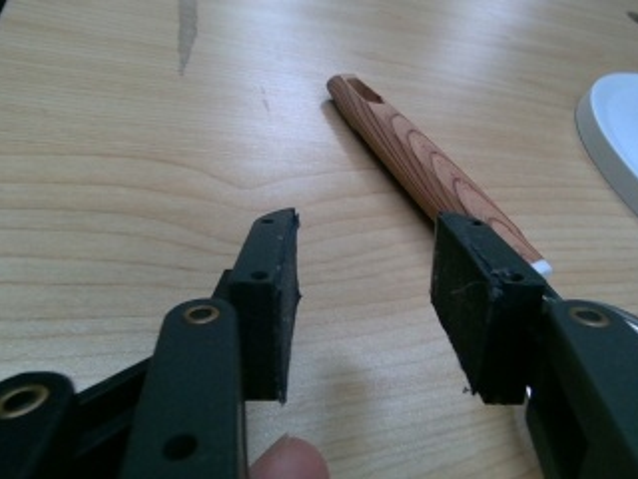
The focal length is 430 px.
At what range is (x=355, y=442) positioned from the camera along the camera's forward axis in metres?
0.108

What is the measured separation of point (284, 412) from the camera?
10.8 centimetres

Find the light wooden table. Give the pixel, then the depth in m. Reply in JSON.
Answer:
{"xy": [80, 180], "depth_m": 0.137}

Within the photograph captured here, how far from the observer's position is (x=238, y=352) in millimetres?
63

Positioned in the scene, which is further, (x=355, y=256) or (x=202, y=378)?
(x=355, y=256)

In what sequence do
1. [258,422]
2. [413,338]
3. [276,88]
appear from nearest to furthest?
[258,422], [413,338], [276,88]

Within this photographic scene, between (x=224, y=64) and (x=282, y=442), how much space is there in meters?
0.162

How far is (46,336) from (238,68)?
139 millimetres

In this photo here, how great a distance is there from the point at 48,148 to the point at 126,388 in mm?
109

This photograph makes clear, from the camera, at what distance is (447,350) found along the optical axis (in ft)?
0.432

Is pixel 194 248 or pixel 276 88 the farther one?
pixel 276 88

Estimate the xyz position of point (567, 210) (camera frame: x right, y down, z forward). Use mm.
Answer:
(113, -13, 195)

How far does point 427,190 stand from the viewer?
158 mm

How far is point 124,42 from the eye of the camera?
0.188m

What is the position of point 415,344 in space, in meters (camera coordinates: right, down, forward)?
(0.029, 0.032, 0.130)

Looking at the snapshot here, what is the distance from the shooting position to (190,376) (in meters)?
0.057

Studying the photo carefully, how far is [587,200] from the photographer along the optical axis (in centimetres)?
20.4

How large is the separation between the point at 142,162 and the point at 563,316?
0.132 m
